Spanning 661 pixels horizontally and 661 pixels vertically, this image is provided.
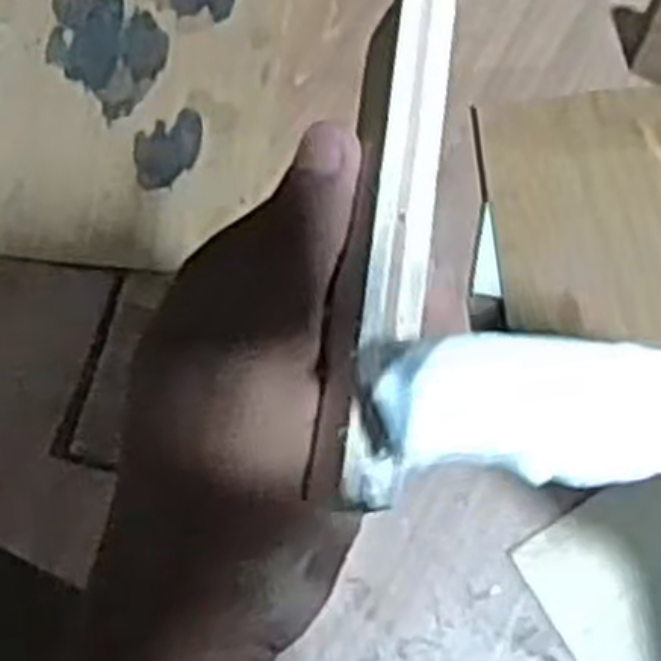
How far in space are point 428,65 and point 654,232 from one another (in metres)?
0.530

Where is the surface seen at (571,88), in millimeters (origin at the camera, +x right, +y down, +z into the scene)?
(160, -161, 792)

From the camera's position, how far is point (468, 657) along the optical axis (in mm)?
715

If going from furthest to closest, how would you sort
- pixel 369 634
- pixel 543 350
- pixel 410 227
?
1. pixel 369 634
2. pixel 410 227
3. pixel 543 350

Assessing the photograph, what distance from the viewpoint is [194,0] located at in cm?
80.2

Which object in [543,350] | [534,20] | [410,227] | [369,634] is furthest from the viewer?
[534,20]

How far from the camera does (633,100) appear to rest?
775 mm

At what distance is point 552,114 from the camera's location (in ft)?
2.549

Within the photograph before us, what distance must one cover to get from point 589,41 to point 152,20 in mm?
292

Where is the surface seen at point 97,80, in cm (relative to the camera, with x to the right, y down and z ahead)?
(-15.0, -16.2, 79.2)

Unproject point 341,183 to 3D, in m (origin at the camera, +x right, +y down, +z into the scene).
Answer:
(0.002, -0.033, 0.273)

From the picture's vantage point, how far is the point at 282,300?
0.267 meters

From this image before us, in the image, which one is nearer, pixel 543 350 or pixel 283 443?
pixel 543 350

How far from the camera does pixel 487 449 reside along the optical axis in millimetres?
228

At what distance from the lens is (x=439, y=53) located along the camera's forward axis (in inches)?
10.47

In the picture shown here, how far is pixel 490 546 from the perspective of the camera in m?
0.729

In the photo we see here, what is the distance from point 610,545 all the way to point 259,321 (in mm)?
512

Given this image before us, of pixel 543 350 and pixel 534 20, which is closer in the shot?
pixel 543 350

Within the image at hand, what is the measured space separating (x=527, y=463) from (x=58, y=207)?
59.3cm

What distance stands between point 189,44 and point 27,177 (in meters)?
0.135

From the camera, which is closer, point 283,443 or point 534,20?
point 283,443

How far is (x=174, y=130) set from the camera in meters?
0.786

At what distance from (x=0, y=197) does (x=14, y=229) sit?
2.3cm
